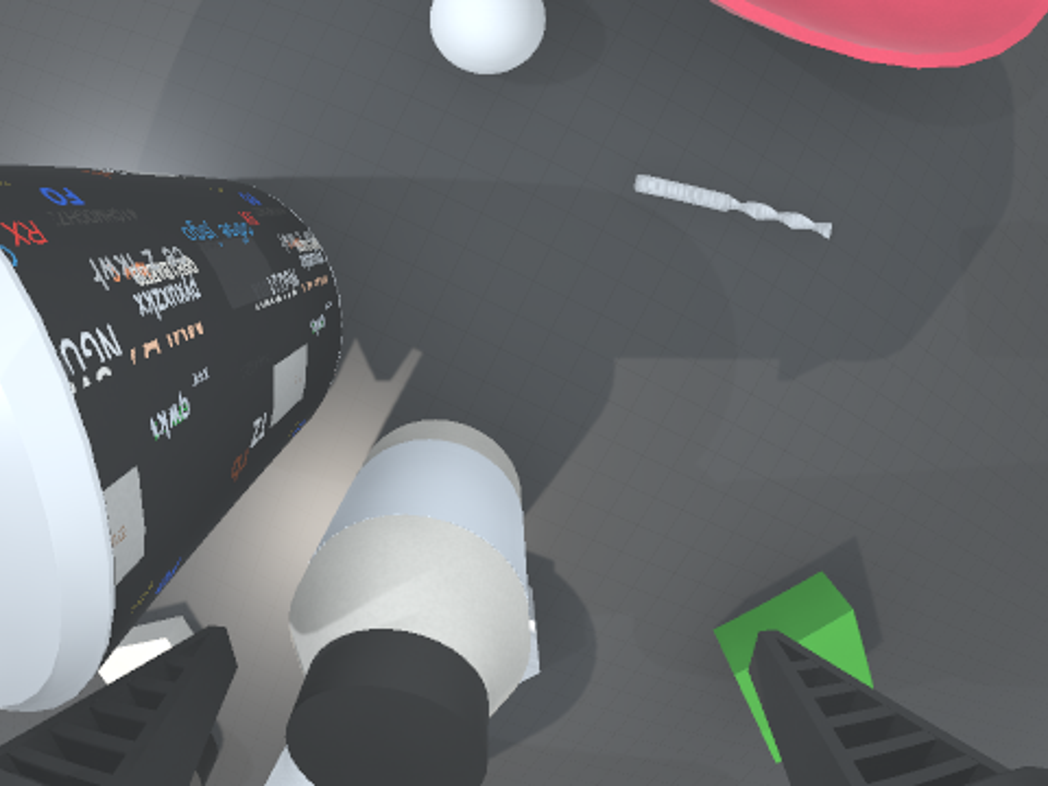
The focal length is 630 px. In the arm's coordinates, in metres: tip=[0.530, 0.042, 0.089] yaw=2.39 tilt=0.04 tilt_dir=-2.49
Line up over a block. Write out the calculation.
Block: pixel (806, 623)
Where the gripper would land: (491, 618)
Error right in the image ≈ 0.091 m
Error up in the image ≈ -0.034 m
Image right, in the arm's axes = (cos(yaw), sin(yaw)) = (cos(2.39), sin(2.39)) = (-0.731, 0.683)
Image up, in the arm's axes = (-sin(yaw), cos(yaw)) = (-0.683, -0.731)
Move = error right * image right + error up * image up = 0.091 * (-0.731, 0.683) + (-0.034) * (-0.683, -0.731) = (-0.043, 0.087) m
Goal = tip + move = (0.530, 0.042) + (-0.043, 0.087) = (0.487, 0.129) m
Length of the move = sqrt((-0.043)^2 + 0.087^2) = 0.097 m
Lined up before the move (within 0.02 m)? 0.097 >= 0.02, so no
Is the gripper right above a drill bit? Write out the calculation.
Drill bit: pixel (723, 204)
Where the gripper would land: (491, 618)
Error right in the image ≈ 0.056 m
Error up in the image ≈ 0.079 m
Image right, in the arm's axes = (cos(yaw), sin(yaw)) = (cos(2.39), sin(2.39)) = (-0.731, 0.683)
Image up, in the arm's axes = (-sin(yaw), cos(yaw)) = (-0.683, -0.731)
Move = error right * image right + error up * image up = 0.056 * (-0.731, 0.683) + 0.079 * (-0.683, -0.731) = (-0.095, -0.020) m
Goal = tip + move = (0.530, 0.042) + (-0.095, -0.020) = (0.435, 0.022) m
Length of the move = sqrt((-0.095)^2 + (-0.020)^2) = 0.097 m
Lined up (within 0.02 m)? 0.097 >= 0.02, so no
